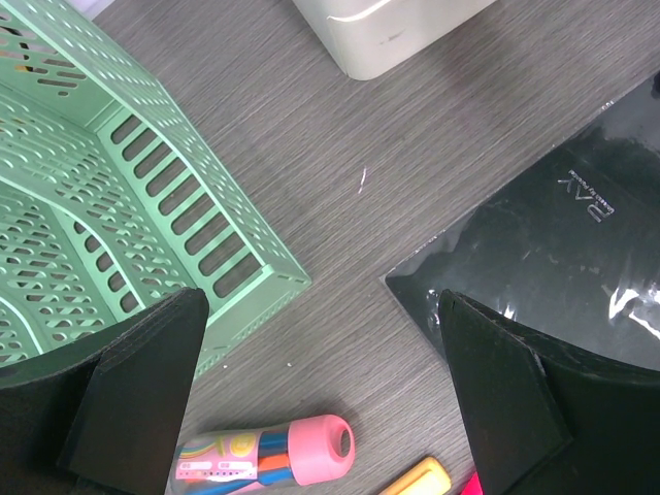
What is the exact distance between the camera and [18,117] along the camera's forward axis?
292 millimetres

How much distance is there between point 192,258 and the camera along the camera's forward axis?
13.77 inches

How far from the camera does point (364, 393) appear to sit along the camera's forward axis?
30.4 cm

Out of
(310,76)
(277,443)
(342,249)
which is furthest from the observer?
(310,76)

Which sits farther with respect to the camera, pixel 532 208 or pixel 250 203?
pixel 250 203

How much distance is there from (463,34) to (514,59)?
0.05 metres

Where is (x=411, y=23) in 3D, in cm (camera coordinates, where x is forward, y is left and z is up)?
(29.7, -6.0, 16.8)

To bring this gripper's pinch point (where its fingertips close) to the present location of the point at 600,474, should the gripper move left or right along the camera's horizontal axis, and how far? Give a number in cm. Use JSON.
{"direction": "right", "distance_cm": 4.9}

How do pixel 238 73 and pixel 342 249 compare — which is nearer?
pixel 342 249

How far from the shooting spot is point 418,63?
335 millimetres

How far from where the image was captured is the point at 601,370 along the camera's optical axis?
0.07 m

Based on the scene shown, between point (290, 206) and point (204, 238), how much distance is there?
0.08 metres

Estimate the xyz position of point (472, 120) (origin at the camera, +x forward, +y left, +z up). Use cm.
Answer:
(31.8, -11.2, 10.2)

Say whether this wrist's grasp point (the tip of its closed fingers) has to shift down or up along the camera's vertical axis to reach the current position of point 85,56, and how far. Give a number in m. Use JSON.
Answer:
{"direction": "up", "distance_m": 0.130}

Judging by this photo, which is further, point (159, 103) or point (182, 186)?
point (182, 186)

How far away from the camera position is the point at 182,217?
1.189 feet

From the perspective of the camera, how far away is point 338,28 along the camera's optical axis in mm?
281

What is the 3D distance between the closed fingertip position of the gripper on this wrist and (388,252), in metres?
0.17

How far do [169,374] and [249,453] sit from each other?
194 millimetres

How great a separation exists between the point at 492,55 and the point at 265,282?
0.838 feet

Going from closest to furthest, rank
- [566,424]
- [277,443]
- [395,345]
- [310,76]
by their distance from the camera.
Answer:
[566,424], [277,443], [395,345], [310,76]

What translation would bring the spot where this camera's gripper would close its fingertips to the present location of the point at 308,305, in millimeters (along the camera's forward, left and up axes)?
(175, 14, -27)

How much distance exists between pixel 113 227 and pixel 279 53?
210 millimetres

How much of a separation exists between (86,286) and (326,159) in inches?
9.46

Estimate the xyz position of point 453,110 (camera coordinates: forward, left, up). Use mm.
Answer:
(323, -98, 111)

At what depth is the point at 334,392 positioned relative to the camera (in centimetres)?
30.9

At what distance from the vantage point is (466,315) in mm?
123
